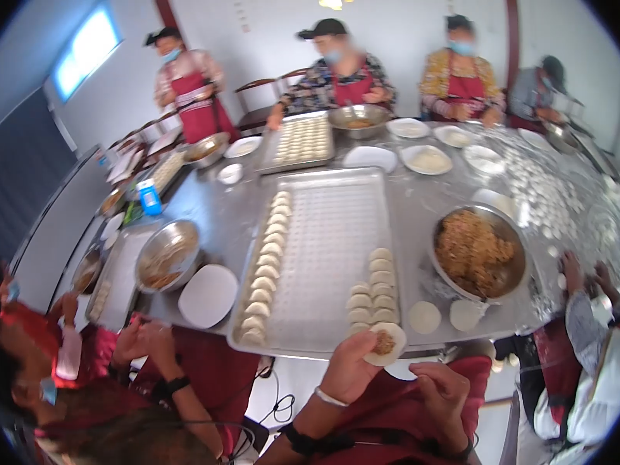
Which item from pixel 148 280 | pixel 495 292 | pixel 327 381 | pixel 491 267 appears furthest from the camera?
pixel 148 280

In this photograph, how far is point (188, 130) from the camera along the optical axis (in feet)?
4.644

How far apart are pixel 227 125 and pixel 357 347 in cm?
168.4

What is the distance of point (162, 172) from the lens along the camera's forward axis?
1.178 meters

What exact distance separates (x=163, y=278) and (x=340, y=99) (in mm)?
1157

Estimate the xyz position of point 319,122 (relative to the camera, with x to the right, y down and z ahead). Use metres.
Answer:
(0.049, -0.558, 1.123)

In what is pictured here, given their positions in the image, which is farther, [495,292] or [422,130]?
[422,130]

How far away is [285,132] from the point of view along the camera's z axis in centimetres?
108.5

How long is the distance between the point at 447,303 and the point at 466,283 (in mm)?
75

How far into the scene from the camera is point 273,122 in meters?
1.136

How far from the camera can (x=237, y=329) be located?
51.1cm

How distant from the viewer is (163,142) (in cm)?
198.6

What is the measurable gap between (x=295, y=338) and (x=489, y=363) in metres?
0.510

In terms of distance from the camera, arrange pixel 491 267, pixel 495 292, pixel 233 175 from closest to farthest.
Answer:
1. pixel 495 292
2. pixel 491 267
3. pixel 233 175

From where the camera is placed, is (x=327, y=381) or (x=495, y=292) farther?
(x=495, y=292)

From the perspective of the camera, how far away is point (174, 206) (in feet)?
3.344

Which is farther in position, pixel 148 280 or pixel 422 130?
pixel 422 130

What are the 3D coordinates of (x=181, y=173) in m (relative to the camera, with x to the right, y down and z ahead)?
(-0.661, -0.306, 1.082)

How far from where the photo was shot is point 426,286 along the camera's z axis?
0.514 meters

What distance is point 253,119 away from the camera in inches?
72.18

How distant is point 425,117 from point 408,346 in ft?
5.123

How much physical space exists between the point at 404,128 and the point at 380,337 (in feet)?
3.144

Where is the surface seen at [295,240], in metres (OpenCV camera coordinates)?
(-0.040, 0.024, 0.683)
